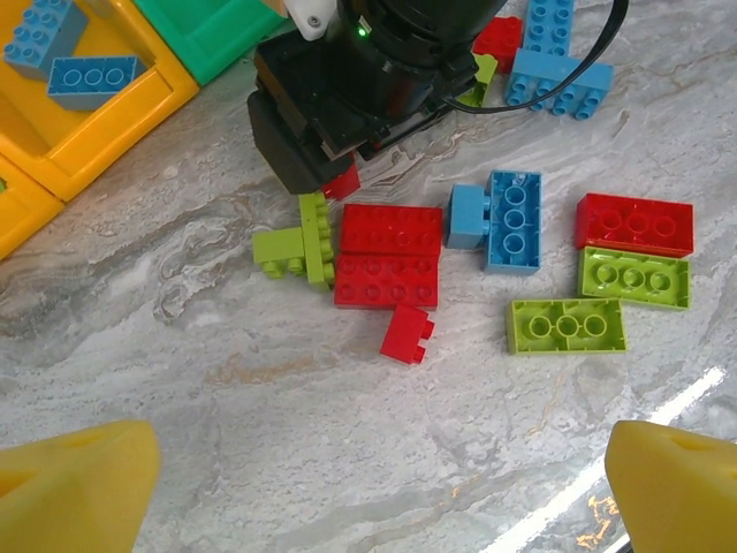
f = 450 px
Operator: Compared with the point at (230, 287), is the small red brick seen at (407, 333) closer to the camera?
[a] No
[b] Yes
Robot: [b] Yes
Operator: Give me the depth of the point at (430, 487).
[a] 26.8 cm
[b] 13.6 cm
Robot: [a] 26.8 cm
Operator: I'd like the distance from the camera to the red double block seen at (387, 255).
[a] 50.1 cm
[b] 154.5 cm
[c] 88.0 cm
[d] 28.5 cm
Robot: [d] 28.5 cm
